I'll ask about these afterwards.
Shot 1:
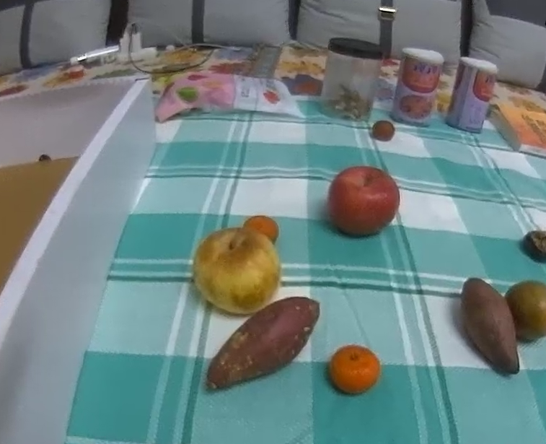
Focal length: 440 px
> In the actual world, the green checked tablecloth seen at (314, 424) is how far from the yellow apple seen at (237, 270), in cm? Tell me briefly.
Around 11.8 centimeters.
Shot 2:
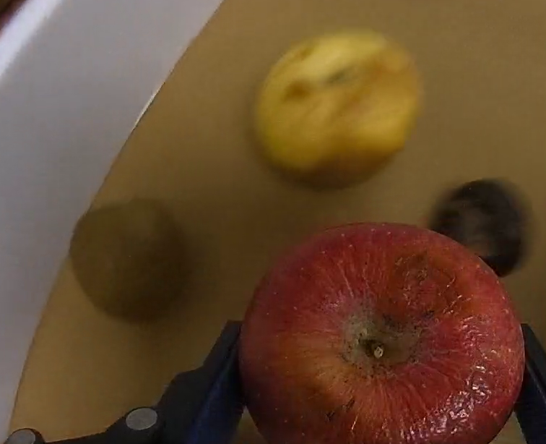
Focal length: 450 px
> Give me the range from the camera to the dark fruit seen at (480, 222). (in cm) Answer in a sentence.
Its depth is about 16.3 centimeters.
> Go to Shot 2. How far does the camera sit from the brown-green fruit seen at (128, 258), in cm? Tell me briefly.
Roughly 15.3 centimeters from the viewpoint.
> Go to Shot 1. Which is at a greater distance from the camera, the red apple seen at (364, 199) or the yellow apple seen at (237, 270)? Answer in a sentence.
The red apple sits farther back.
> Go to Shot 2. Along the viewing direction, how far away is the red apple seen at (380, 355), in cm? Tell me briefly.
About 8.3 centimeters from the camera.
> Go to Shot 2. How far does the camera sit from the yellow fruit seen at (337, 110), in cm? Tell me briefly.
15.6 centimeters, roughly.
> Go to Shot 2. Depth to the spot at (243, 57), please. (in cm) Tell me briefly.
Close to 22.8 centimeters.
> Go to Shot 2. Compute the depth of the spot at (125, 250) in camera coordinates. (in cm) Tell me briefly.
Around 15.3 centimeters.
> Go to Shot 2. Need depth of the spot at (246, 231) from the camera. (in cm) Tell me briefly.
Roughly 19.6 centimeters from the viewpoint.
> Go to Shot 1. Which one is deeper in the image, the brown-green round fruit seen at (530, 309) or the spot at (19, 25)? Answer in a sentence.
The spot at (19, 25) is the farther one.
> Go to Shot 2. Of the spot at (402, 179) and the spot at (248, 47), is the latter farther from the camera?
Yes
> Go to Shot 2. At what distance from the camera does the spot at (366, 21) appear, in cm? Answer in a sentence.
The depth is 23.1 centimeters.
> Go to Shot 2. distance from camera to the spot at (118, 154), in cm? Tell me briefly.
21.4 centimeters, roughly.
